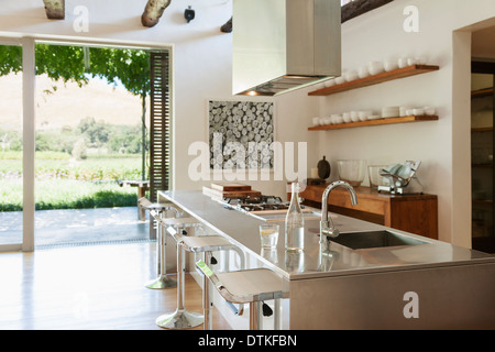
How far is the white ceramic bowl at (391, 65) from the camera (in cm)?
453.5
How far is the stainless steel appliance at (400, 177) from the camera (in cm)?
434.0
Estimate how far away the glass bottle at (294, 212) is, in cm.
206.8
